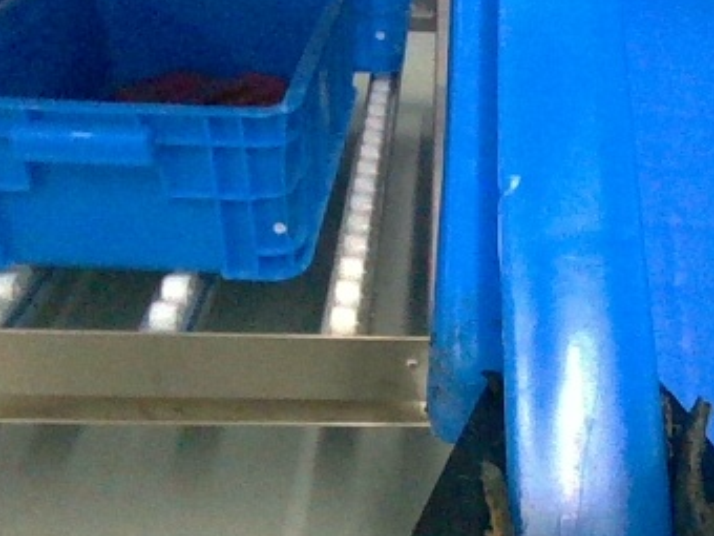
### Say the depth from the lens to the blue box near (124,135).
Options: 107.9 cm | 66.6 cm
66.6 cm

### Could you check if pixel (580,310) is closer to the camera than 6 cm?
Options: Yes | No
No

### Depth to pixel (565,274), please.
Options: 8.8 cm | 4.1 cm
8.8 cm

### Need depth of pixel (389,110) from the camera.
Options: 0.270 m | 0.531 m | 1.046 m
1.046 m

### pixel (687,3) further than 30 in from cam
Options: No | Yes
No

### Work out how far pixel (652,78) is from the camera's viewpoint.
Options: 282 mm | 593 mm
282 mm

